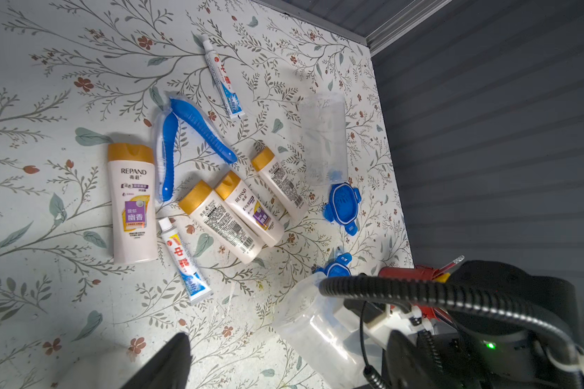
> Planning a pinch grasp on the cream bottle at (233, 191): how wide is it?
~3.5 cm
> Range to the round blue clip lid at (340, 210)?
~48.2 cm
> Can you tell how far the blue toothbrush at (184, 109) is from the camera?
~29.4 cm
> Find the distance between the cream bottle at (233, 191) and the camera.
~31.4 cm
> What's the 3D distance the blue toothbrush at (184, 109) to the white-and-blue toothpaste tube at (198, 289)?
~20.8 cm
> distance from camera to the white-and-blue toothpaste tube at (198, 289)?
~28.2 cm
